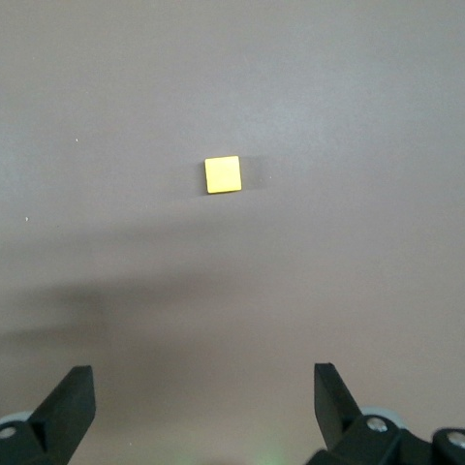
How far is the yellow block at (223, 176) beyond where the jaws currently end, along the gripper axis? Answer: 41.6 centimetres
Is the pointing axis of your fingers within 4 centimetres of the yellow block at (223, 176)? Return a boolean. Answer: false
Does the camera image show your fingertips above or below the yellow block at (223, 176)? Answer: below
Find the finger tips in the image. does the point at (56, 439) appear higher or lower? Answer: lower
